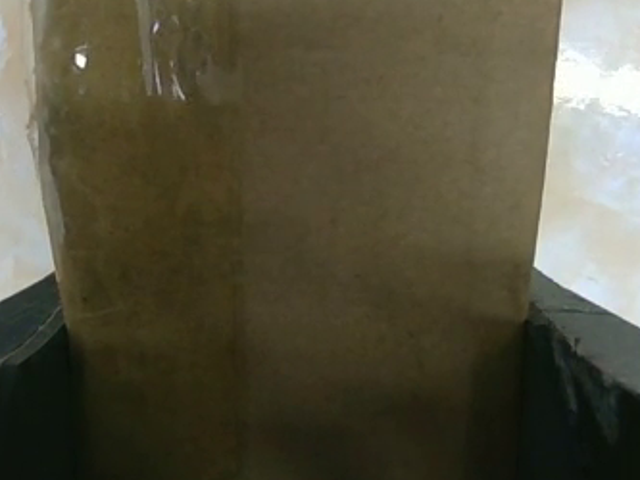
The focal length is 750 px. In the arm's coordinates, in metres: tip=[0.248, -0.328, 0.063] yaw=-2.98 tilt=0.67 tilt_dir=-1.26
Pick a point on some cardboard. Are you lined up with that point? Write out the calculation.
Cardboard: at (295, 0)
Spot straight below the gripper: (299, 241)
Gap right in the image ≈ 0.007 m
Gap up in the image ≈ 0.049 m
Image right, in the arm's axes = (cos(yaw), sin(yaw)) = (cos(-2.98), sin(-2.98)) = (-0.987, -0.161)
Image up, in the arm's axes = (-sin(yaw), cos(yaw)) = (0.161, -0.987)
Move = gap right × image right + gap up × image up = 0.007 × (-0.987, -0.161) + 0.049 × (0.161, -0.987) = (0.001, -0.049) m
Target = tip + move = (0.248, -0.328) + (0.001, -0.049) = (0.249, -0.377) m
Length of the move = √(0.001² + (-0.049)²) = 0.049 m
Lined up (within 0.02 m)? 0.049 ≥ 0.02, so no
